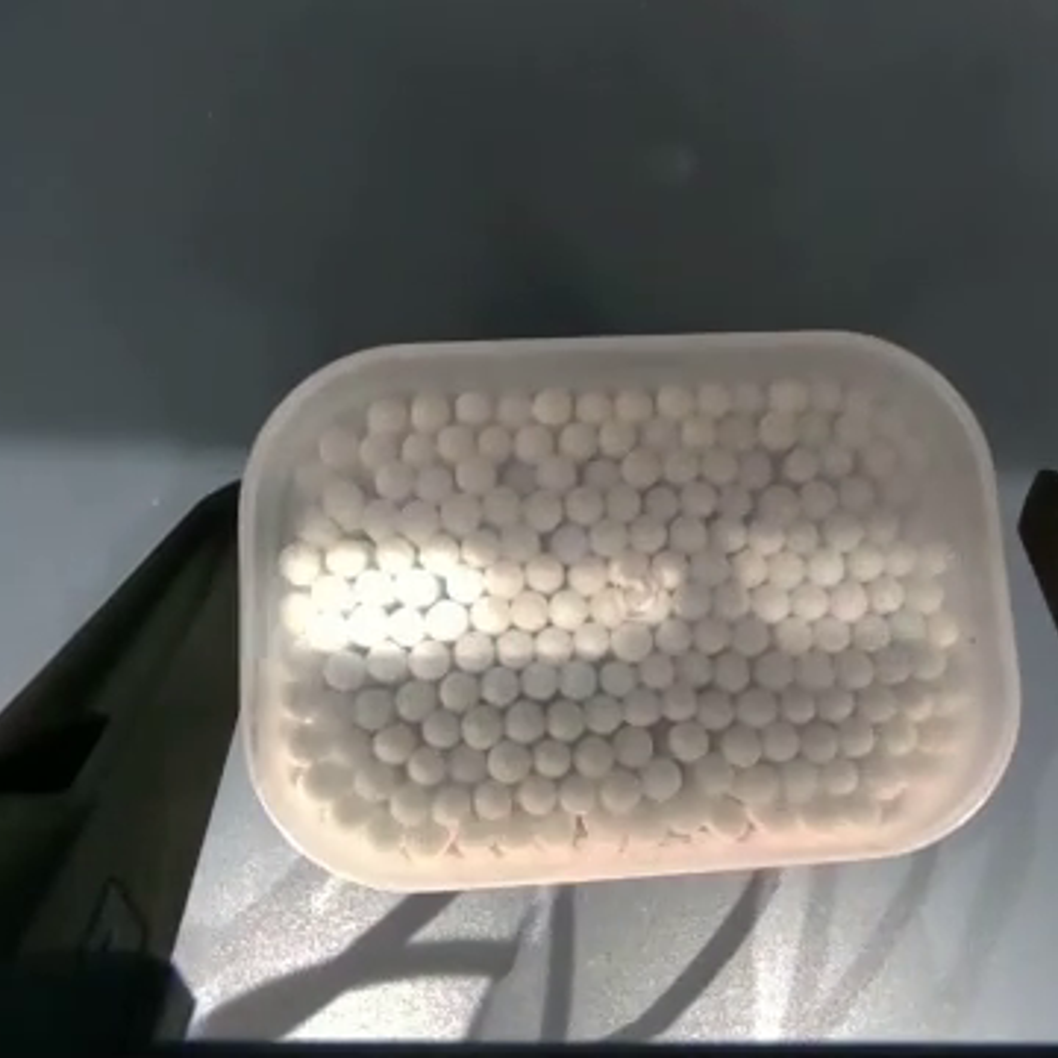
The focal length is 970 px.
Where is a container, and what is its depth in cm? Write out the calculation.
Position in the image: (630, 656)
Endpoints: (241, 625), (1007, 593)
Size in pixels = √((1007 - 241)² + (625 - 593)²) = 767 px
True size ≈ 8.7 cm
Depth = focal length · true size / size in pixels = 970 · 8.7 / 767 = 11.0 cm
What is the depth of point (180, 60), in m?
0.207
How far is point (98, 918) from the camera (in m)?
0.075
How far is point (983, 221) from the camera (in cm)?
21.6
